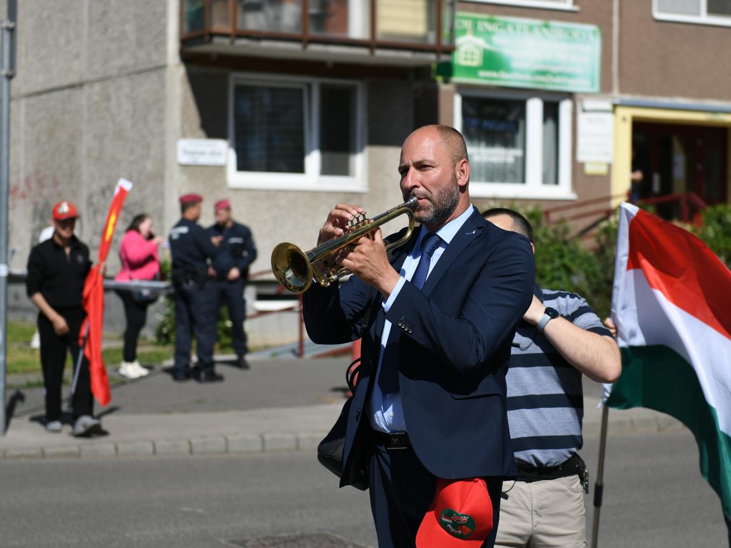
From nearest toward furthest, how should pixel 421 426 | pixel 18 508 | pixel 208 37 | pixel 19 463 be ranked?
pixel 421 426
pixel 18 508
pixel 19 463
pixel 208 37

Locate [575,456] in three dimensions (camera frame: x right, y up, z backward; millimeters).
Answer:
(747, -648, -4604)

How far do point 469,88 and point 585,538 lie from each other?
685 inches

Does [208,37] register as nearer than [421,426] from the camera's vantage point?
No

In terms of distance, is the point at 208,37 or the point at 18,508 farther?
the point at 208,37

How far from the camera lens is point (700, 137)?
24.7 metres

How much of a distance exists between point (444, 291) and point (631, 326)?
2.79m

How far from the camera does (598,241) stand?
20.3 m

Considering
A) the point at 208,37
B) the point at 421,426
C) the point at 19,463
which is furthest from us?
the point at 208,37

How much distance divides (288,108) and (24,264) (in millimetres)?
6515

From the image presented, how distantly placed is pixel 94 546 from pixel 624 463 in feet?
15.4

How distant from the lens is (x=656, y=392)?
6.06 metres

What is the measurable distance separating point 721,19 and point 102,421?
15424 millimetres

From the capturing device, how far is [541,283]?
1788 cm

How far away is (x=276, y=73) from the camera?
20.2m

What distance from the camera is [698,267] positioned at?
5.88 metres

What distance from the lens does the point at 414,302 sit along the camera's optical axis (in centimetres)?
340

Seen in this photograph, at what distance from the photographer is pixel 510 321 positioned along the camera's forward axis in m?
3.56

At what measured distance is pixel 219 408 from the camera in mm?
13255

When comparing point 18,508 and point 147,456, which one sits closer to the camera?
point 18,508

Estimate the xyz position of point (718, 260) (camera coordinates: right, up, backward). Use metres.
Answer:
(1.58, 0.06, -5.78)

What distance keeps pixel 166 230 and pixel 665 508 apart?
12571 millimetres

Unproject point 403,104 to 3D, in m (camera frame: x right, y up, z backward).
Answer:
(0.62, 2.73, -21.01)
